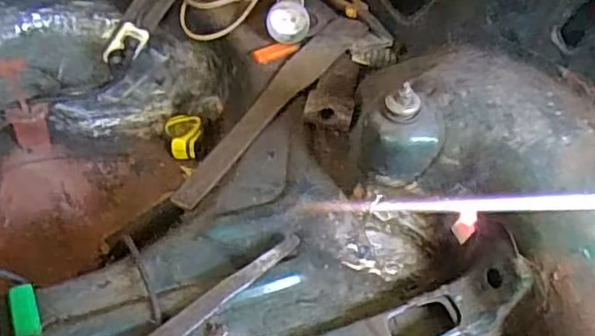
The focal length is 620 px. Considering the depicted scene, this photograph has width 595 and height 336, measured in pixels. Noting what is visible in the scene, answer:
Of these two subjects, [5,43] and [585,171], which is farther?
[5,43]

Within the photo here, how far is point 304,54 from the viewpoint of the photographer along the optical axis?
893 mm

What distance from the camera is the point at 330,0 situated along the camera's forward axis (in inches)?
39.72

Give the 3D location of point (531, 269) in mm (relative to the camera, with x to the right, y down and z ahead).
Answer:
(213, 92, 567)

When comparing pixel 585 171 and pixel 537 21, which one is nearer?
pixel 585 171

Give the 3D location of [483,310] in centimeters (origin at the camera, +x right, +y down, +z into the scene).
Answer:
(18.3, 14.0, 61.1)

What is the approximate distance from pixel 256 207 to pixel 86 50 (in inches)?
21.13

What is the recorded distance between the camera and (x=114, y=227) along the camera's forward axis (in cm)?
86.2

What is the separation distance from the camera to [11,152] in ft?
2.90

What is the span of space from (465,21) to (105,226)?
1.775 feet

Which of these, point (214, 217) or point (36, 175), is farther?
point (36, 175)

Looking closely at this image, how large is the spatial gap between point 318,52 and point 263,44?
0.270ft

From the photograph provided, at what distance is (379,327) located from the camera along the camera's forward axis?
2.002 ft

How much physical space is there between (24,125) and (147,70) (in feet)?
0.83

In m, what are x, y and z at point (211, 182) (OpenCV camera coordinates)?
(-0.104, 0.017, 0.752)

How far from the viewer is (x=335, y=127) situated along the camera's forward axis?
809 mm

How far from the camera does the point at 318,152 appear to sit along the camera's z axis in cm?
79.1

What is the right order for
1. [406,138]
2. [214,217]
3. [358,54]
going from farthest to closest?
1. [358,54]
2. [214,217]
3. [406,138]

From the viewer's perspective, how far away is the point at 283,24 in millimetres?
914

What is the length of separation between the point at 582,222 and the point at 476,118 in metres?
0.14

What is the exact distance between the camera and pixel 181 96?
3.420 feet

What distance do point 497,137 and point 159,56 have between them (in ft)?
2.20

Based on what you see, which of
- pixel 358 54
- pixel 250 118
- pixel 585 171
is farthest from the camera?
pixel 358 54
